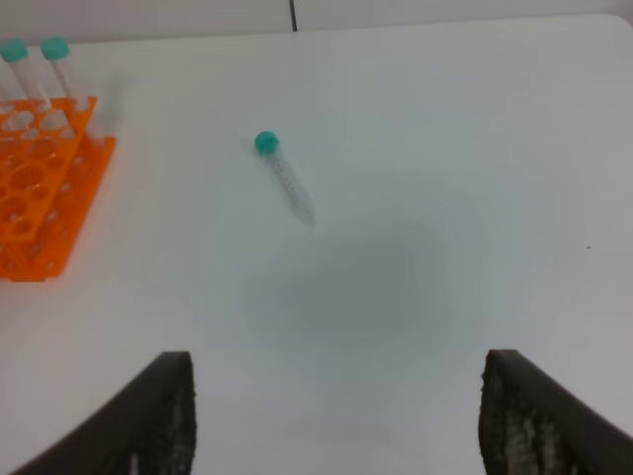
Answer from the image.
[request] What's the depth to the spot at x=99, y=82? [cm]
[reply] 65.1
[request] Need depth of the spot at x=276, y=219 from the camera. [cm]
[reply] 50.4
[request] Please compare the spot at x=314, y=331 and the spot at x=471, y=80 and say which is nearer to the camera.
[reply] spot at x=314, y=331
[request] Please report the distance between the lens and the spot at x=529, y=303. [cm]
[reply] 43.3
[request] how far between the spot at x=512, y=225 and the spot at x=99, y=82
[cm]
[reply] 45.2
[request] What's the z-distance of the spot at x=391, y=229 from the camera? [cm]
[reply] 48.8
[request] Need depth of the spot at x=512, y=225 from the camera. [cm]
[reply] 48.1
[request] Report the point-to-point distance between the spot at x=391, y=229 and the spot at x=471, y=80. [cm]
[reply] 21.2
